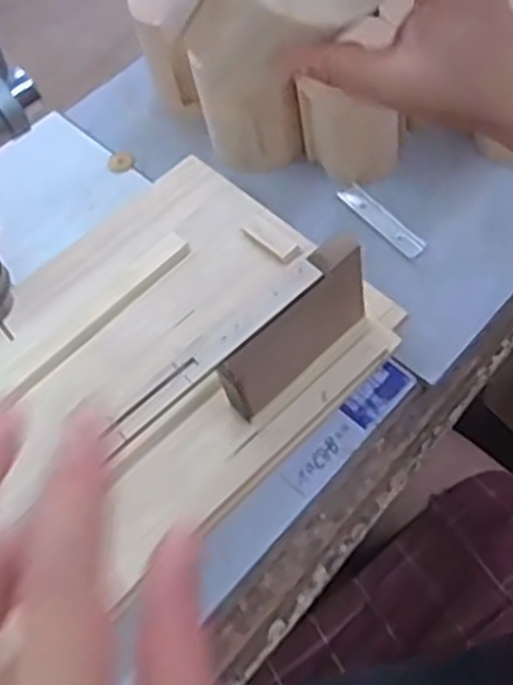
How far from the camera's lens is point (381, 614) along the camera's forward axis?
54.2cm

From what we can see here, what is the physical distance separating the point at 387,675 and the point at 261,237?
265 millimetres

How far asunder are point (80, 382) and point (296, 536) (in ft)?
0.520

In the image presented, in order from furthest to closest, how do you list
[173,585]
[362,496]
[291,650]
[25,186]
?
[25,186]
[291,650]
[362,496]
[173,585]

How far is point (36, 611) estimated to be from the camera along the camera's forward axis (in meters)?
0.180

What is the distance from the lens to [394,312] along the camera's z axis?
0.486m

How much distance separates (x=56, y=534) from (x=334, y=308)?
271 mm

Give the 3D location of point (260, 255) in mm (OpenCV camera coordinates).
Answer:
(3, -59, 515)

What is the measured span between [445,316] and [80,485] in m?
0.372

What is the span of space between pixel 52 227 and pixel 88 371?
15.9 centimetres

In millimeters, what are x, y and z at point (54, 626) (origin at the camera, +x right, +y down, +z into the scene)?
(-43, 60, 180)

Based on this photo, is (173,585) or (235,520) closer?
(173,585)

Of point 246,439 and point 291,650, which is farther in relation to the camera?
point 291,650

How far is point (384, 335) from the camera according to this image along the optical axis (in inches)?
18.30

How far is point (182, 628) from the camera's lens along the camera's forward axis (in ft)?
0.711

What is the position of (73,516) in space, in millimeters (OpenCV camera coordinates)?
(-41, 39, 187)

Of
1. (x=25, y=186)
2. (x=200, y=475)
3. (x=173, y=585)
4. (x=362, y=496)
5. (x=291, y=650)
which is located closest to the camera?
(x=173, y=585)

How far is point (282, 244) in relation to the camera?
51.2 cm

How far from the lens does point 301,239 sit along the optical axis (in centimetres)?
51.5

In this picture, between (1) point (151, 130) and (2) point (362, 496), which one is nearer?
(2) point (362, 496)

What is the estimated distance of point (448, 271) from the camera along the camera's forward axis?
53.2 centimetres

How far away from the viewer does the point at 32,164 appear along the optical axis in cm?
63.0

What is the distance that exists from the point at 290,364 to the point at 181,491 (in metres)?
0.089
